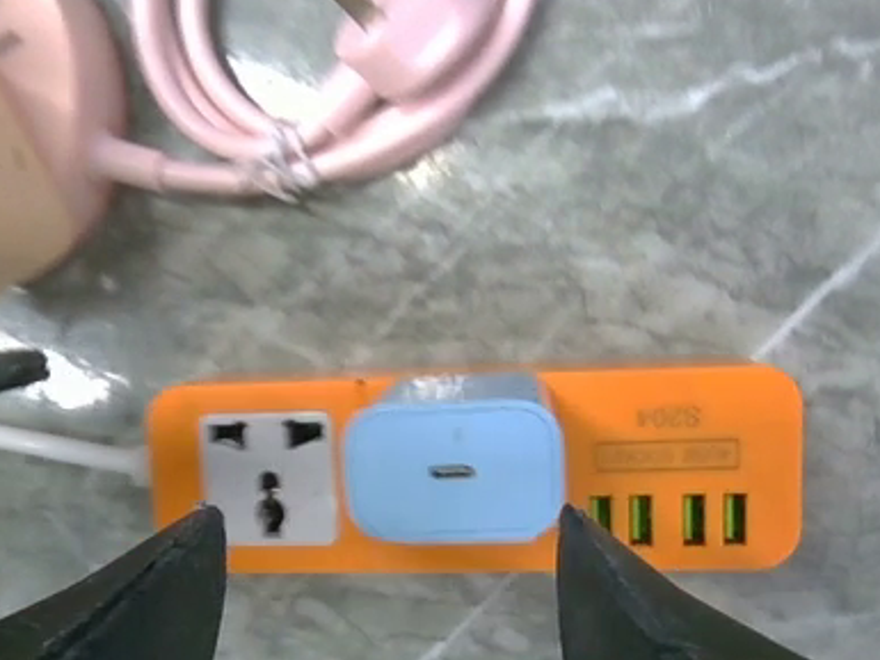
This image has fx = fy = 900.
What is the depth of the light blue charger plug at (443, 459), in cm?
17.6
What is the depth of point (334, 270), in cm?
24.5
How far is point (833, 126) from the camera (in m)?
0.225
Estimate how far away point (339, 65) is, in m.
0.237
